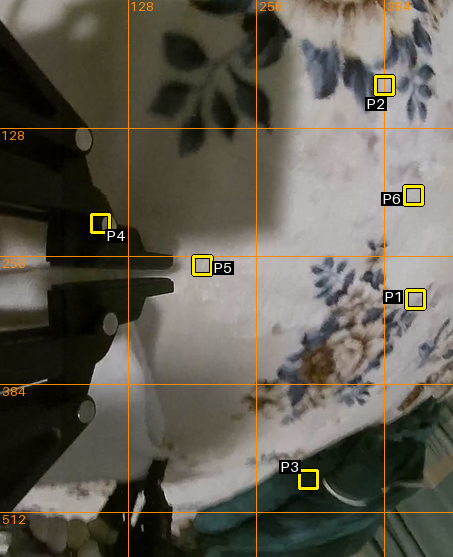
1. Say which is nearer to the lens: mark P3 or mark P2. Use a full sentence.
Between mark P3 and mark P2, the one closer to the camera is mark P2.
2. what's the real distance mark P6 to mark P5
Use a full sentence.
The direct distance between mark P6 and mark P5 works out to 0.143 metres.
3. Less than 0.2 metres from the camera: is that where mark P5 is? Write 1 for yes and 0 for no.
1
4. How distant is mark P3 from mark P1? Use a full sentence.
In the real scene, mark P1 and mark P3 are separated by 0.400 metres, point to point.
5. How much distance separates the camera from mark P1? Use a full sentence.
Mark P1 lies at roughly 0.226 metres from the camera.
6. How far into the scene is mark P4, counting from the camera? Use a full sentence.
Mark P4 is at a depth of 0.074 metres.
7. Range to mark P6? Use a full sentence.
The range from the camera to mark P6 is 0.151 metres.
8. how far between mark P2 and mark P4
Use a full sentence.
A string stretched from mark P2 to mark P4 would measure 0.145 metres.
